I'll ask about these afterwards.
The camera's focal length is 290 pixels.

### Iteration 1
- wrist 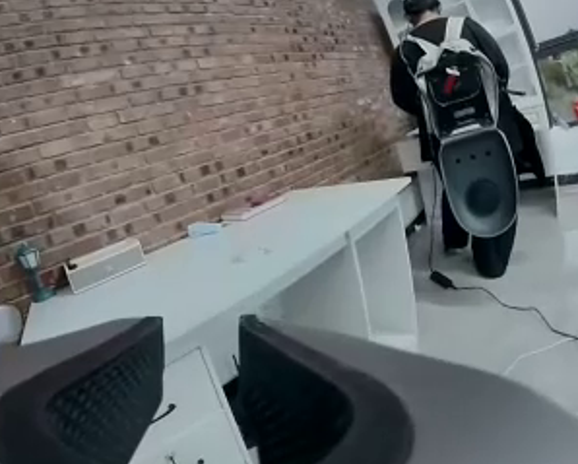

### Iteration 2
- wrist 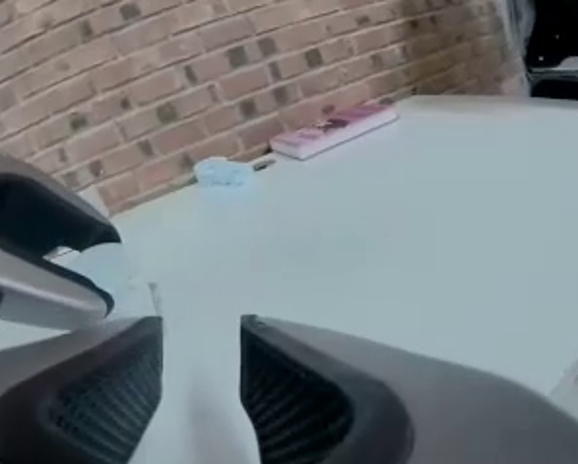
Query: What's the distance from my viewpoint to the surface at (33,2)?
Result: 12.9 inches
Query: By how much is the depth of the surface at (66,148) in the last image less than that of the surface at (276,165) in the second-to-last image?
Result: 38.3 inches
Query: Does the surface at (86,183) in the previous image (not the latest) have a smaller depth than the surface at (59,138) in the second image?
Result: no
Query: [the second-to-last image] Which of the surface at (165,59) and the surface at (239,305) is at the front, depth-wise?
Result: the surface at (239,305)
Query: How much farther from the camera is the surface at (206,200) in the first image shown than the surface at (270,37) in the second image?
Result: 23.7 inches
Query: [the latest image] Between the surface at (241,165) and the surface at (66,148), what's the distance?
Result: 15.2 inches
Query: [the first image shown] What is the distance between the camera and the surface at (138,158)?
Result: 37.6 inches
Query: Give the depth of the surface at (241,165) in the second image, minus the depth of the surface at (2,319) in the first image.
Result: 16.1 inches
